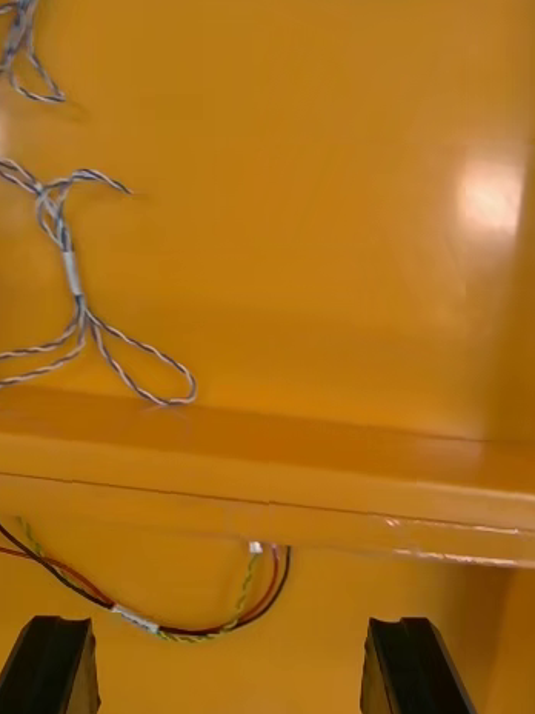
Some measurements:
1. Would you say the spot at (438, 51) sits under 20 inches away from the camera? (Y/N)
Y
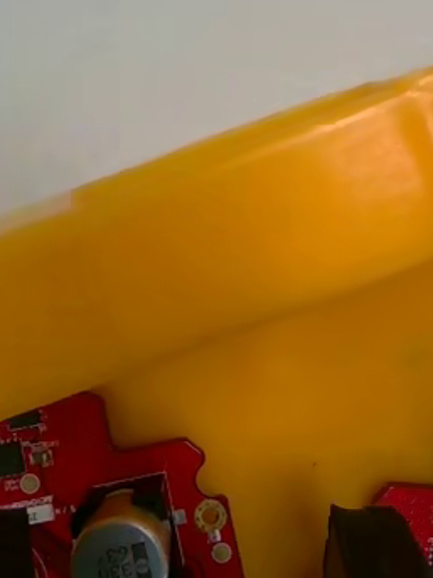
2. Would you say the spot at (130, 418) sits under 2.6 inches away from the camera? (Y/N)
N
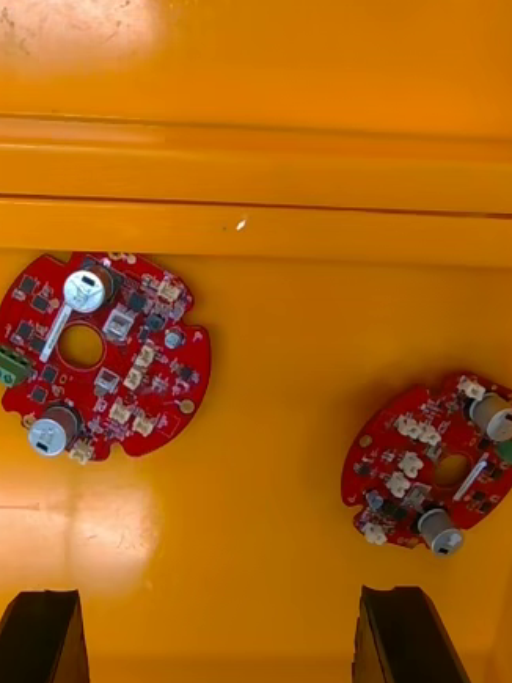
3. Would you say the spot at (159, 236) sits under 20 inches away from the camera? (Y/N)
Y
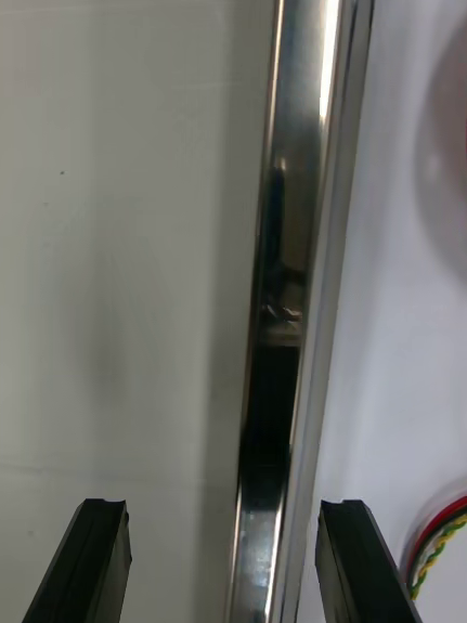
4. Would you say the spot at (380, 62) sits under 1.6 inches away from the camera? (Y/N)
N
